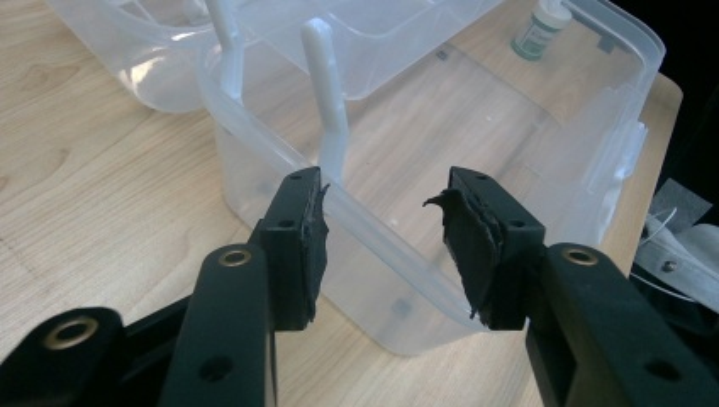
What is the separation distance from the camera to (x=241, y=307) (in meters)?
0.061

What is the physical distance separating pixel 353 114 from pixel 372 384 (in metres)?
0.205

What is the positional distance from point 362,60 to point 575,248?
0.090 metres

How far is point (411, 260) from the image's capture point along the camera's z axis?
135mm

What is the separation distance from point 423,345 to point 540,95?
1.048 ft

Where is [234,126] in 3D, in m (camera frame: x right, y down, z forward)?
(-0.052, -0.033, 0.157)

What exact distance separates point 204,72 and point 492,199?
5.16 inches

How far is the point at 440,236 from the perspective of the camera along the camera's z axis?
0.267 metres

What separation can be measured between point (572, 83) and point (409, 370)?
38.4 cm

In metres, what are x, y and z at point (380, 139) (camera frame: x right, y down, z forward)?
(0.019, -0.051, 0.303)

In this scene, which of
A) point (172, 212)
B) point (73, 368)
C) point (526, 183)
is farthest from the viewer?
point (526, 183)

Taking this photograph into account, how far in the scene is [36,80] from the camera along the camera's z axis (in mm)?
253

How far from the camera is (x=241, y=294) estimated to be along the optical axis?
0.211 feet

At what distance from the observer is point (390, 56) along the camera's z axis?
0.136m

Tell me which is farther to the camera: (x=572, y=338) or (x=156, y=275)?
(x=156, y=275)

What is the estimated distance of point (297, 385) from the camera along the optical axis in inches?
7.69

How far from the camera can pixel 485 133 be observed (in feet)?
1.113

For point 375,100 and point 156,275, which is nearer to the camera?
point 156,275

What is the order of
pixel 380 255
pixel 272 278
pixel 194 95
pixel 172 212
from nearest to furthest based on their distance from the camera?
pixel 272 278, pixel 380 255, pixel 172 212, pixel 194 95

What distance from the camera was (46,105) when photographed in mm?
245

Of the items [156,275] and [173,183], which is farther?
[173,183]

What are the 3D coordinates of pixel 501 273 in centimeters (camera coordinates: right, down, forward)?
(3.2, 1.6, 8.1)
